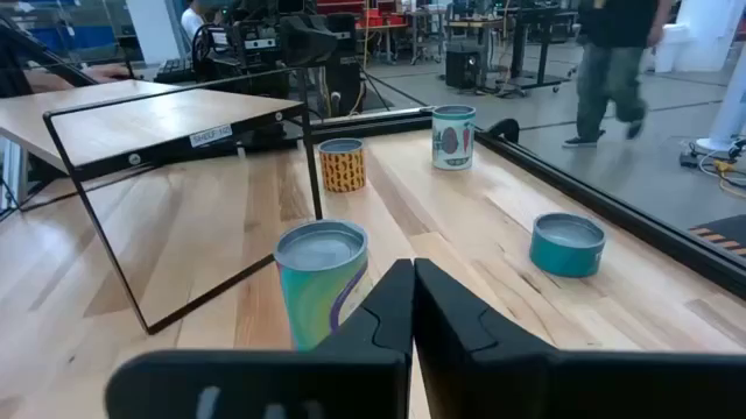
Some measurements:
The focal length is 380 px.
- required lateral move for the teal can at [568, 239]: right
- the teal can at [568, 239] forward separation from fingertips along the gripper's pointing direction: 22.8 centimeters
